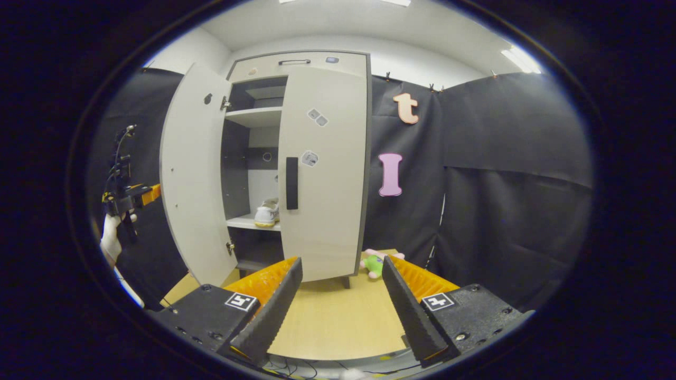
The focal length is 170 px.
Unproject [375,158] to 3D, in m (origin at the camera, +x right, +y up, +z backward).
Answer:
(0.234, 0.265, -1.063)

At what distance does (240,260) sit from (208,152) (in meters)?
0.492

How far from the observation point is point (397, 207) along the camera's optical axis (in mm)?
1142

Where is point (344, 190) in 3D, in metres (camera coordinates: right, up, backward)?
(0.014, 0.013, -0.511)

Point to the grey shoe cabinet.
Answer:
[296, 63]

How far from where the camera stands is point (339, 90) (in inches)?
17.04

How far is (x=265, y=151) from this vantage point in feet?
2.412

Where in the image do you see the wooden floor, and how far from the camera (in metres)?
(332, 322), 0.419 metres

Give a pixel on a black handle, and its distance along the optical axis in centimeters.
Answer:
(291, 182), 44.2 centimeters

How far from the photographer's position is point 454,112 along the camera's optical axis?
860 millimetres

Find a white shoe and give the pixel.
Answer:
[265,213]

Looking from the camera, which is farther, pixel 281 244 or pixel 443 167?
pixel 443 167

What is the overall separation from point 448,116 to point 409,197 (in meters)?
0.767

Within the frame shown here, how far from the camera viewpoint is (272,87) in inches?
20.52

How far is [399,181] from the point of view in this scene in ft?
3.618

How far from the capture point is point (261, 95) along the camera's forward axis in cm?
60.3

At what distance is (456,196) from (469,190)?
135 millimetres

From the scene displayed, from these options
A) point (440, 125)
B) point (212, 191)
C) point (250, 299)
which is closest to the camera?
point (250, 299)

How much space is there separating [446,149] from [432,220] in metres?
0.637

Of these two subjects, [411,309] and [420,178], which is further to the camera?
[420,178]

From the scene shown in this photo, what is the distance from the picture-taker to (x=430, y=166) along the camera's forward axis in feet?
3.552
